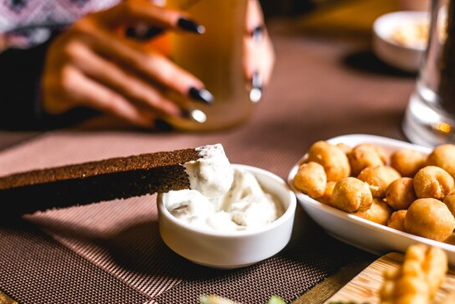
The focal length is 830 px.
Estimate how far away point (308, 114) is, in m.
0.699
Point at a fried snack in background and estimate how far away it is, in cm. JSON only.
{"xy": [379, 179], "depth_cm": 50.8}
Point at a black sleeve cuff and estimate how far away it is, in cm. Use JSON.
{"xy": [16, 89], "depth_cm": 68.2}
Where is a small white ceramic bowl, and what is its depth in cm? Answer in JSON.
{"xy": [232, 242], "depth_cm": 47.1}
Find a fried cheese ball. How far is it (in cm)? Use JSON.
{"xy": [330, 160], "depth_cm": 52.1}
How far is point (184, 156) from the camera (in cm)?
48.6
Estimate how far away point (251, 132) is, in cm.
66.6
